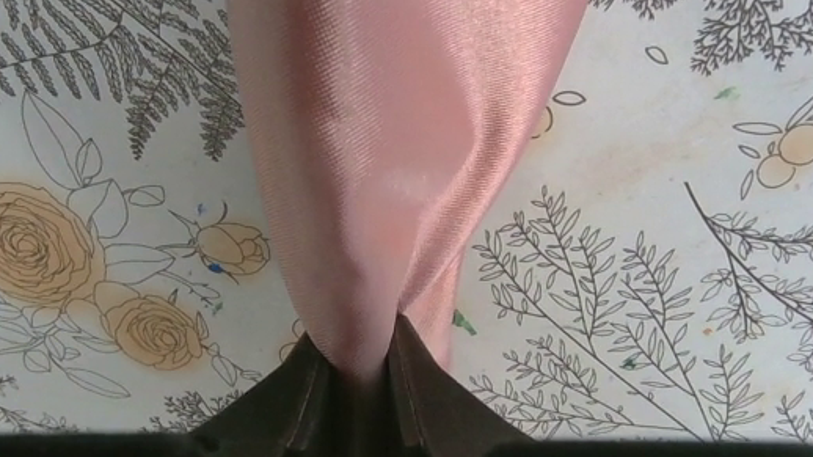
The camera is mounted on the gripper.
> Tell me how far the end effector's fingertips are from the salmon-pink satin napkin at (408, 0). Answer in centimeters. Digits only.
7.9
